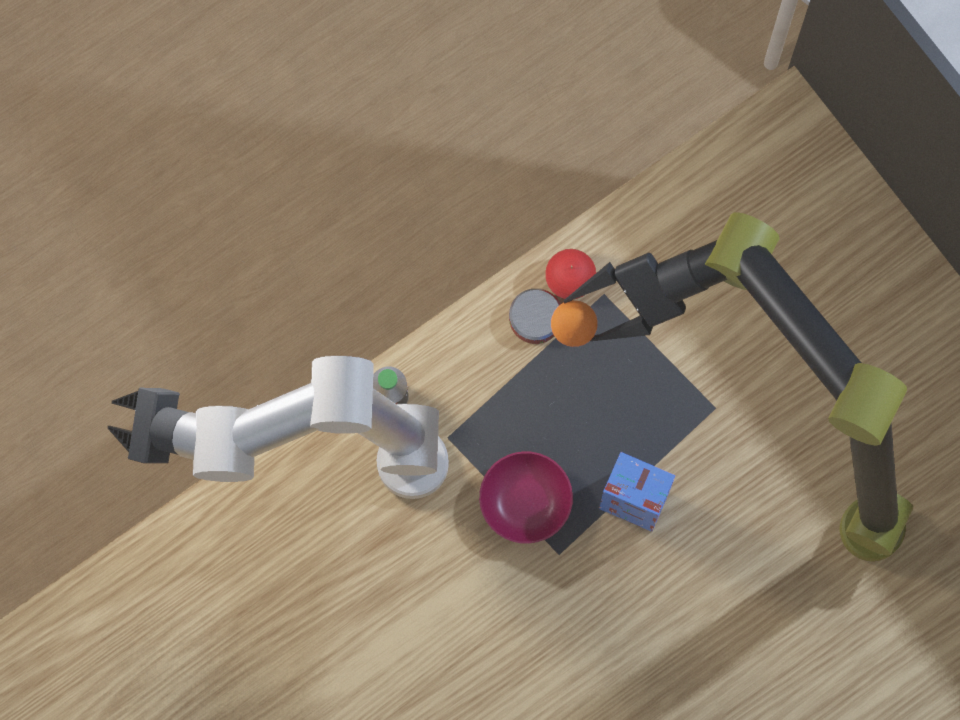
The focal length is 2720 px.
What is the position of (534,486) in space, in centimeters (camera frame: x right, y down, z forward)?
(8.6, 19.9, 428.9)

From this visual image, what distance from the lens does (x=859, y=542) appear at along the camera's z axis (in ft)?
13.77

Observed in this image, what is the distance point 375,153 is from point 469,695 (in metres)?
1.42

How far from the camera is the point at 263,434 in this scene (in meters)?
3.81

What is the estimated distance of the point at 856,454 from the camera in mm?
3766

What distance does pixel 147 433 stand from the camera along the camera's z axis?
3.91 metres

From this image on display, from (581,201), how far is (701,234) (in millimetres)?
900

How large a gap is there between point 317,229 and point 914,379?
1393 millimetres

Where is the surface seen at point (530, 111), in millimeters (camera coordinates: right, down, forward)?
(98, -484, 5307)

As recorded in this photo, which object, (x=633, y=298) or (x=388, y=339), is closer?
(x=633, y=298)

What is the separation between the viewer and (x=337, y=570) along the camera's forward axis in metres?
4.26

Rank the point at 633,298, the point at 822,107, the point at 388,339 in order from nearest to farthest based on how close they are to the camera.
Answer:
the point at 633,298
the point at 822,107
the point at 388,339

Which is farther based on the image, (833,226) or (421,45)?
(421,45)

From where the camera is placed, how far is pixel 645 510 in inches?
162.73

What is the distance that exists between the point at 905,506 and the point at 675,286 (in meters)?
0.58

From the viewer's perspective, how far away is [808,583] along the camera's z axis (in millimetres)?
4258

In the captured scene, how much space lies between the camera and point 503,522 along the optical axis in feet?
14.01

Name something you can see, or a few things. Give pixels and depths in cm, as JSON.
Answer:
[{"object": "bowl", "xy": [525, 497], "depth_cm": 428.5}, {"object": "can", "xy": [533, 315], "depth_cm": 432.0}]
